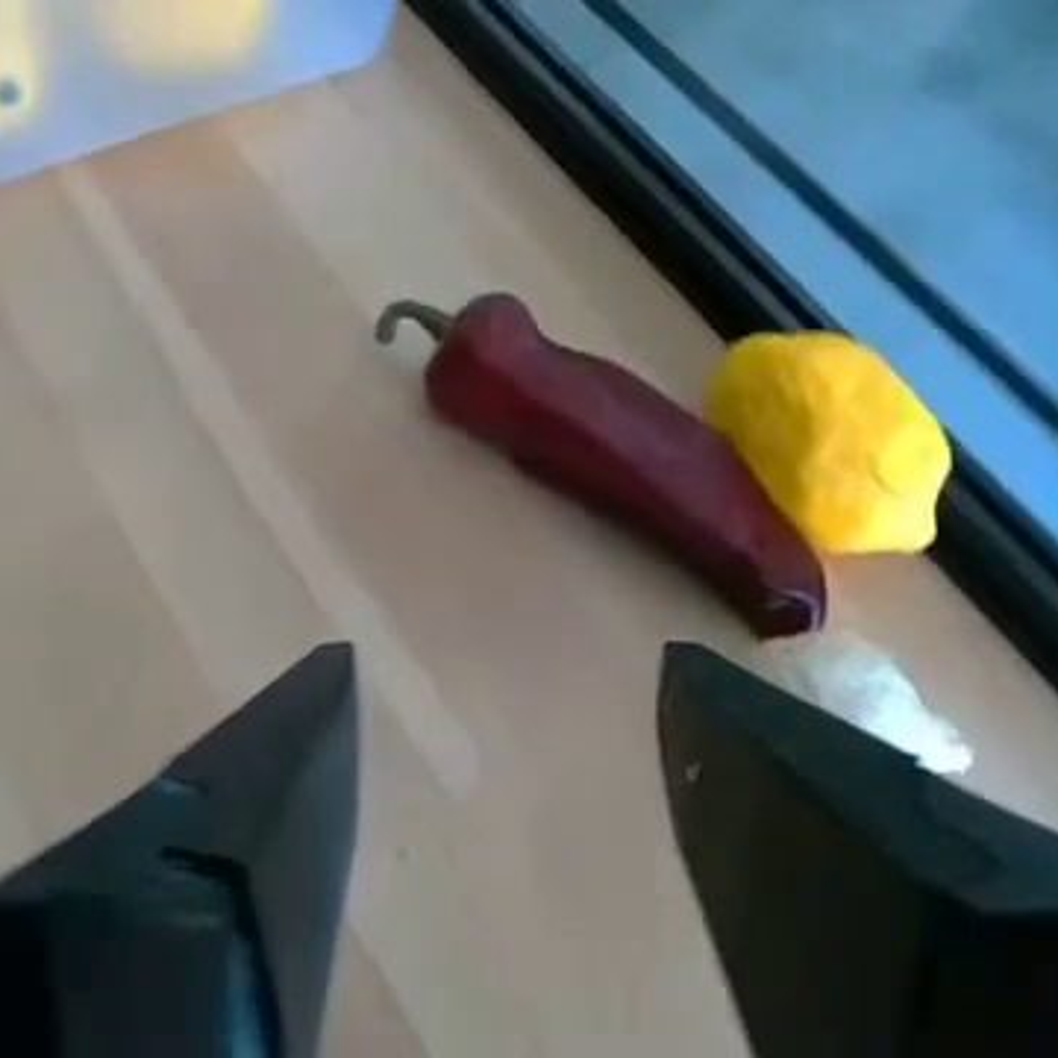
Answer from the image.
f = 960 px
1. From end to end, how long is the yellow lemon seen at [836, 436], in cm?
7.1 cm.
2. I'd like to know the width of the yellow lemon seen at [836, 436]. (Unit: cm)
It's about 4.3 cm across.
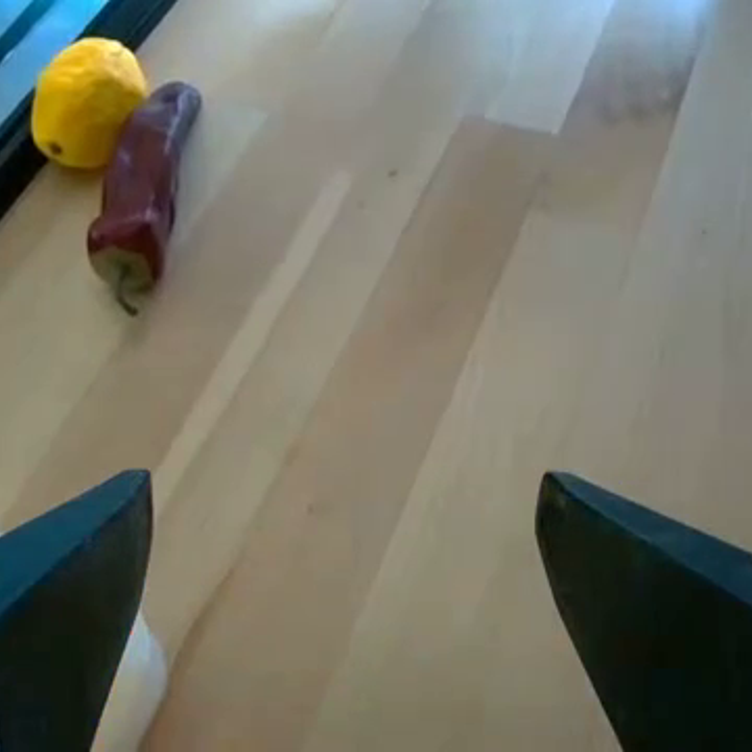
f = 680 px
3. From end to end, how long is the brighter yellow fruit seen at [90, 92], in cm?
6.5 cm.
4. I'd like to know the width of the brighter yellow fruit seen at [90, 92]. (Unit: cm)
It's about 4.3 cm across.
